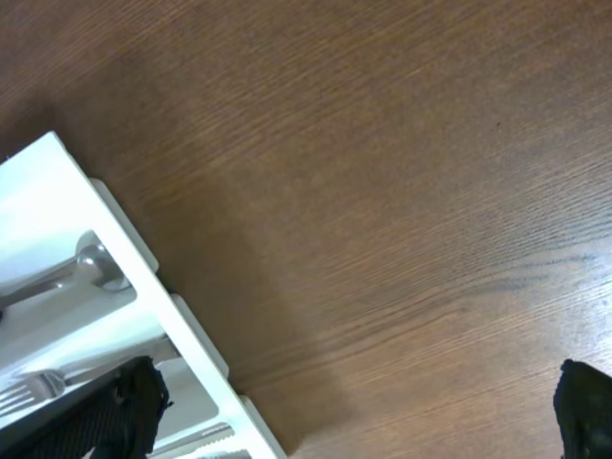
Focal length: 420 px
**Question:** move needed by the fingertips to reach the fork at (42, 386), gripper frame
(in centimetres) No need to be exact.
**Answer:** 26 to the left, 19 down and 18 forward

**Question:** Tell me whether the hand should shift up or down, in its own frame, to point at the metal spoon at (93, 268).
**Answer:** down

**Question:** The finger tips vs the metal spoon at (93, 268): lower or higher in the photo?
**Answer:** lower

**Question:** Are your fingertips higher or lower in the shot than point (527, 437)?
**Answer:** higher

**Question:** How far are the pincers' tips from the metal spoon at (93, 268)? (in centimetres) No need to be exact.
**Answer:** 31

